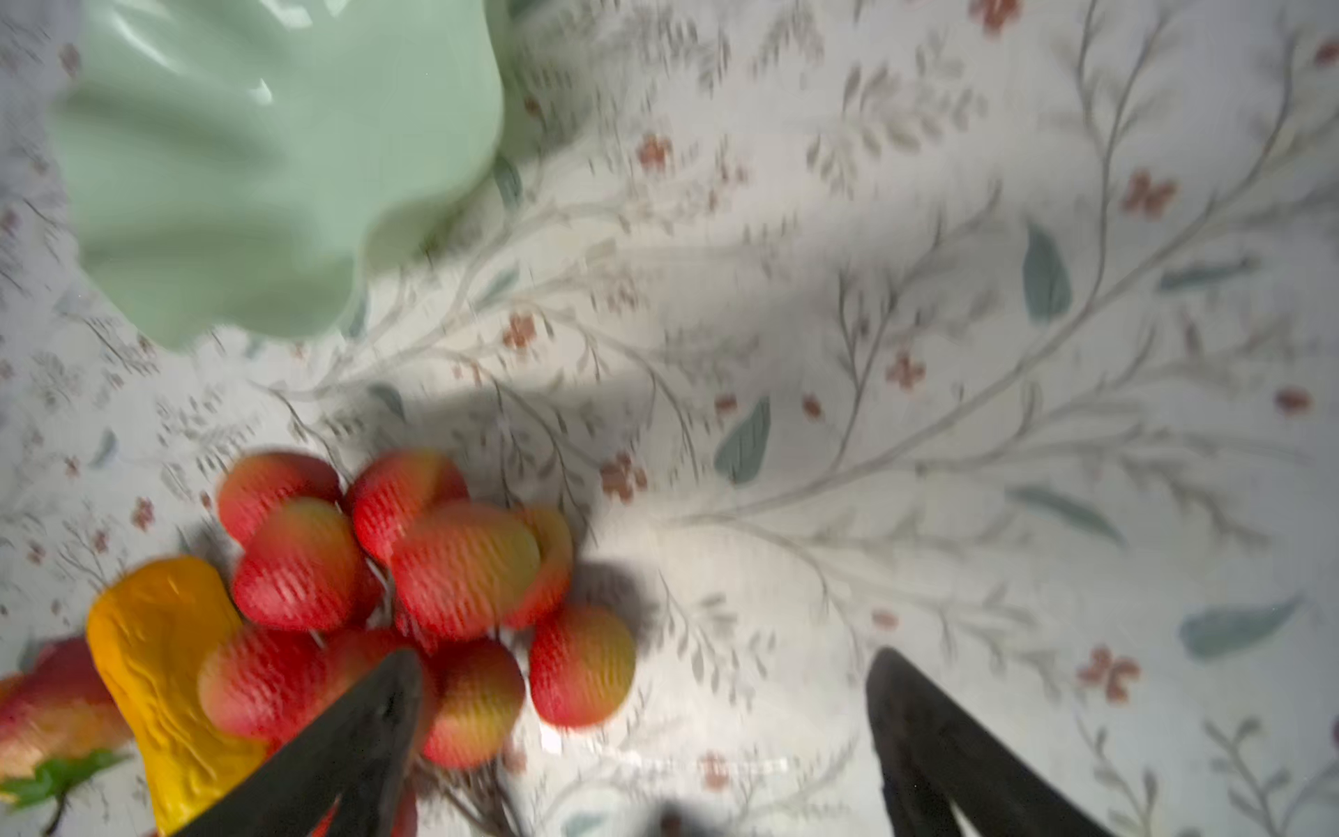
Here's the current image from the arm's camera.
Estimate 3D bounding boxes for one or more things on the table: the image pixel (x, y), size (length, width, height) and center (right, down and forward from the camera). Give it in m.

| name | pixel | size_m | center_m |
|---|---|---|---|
| red fruit | [582, 658] | [0.033, 0.031, 0.034] | [-0.027, 0.078, 0.169] |

